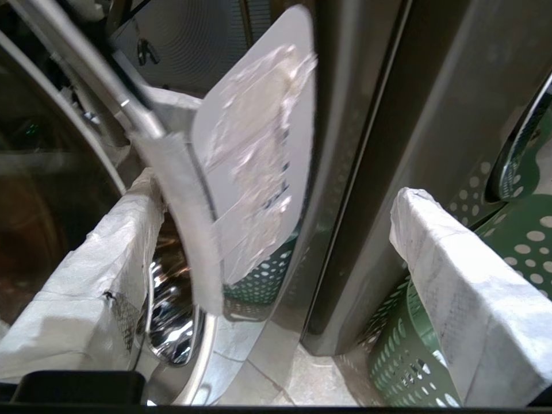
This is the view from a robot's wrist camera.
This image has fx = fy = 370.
[request] Camera-to-white door tag at (251,156) range?
[reply] about 4.4 inches
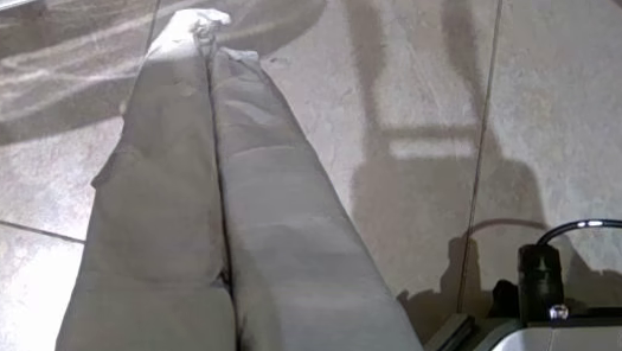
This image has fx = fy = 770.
[request] Camera-to-surface at (615,228) range?
[reply] about 32.3 inches
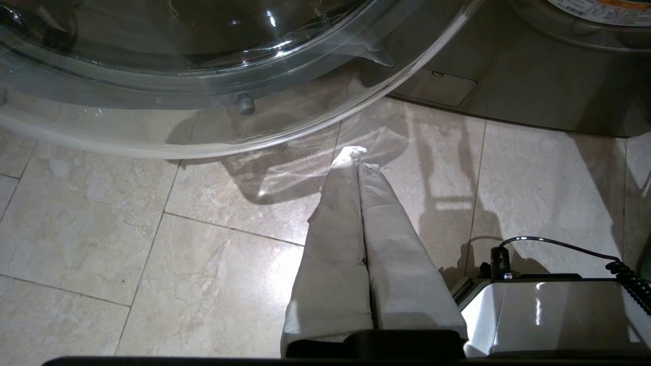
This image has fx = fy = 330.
[request] Camera-to-floor at (127,243) range?
[reply] about 28.2 inches
